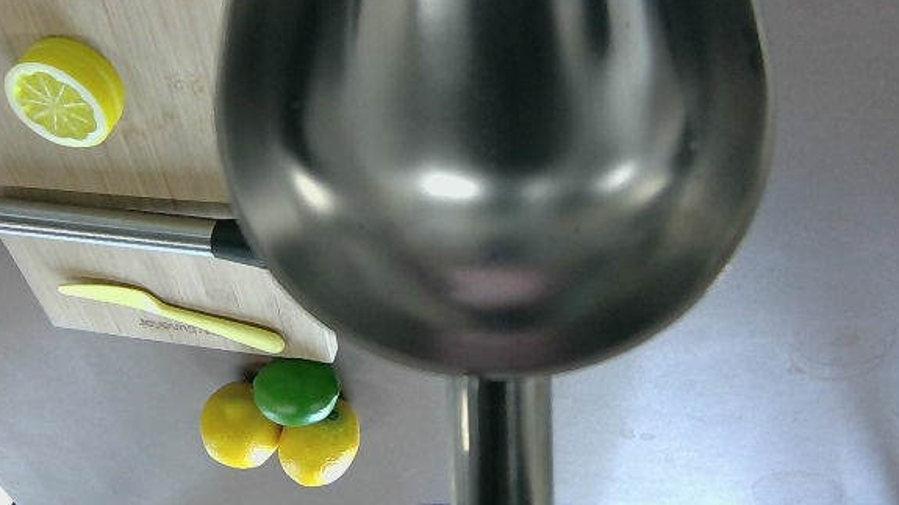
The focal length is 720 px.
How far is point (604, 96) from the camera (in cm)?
14.5
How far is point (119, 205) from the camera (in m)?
0.471
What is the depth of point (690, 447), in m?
0.573
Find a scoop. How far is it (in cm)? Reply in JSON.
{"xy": [491, 105], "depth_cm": 14.2}
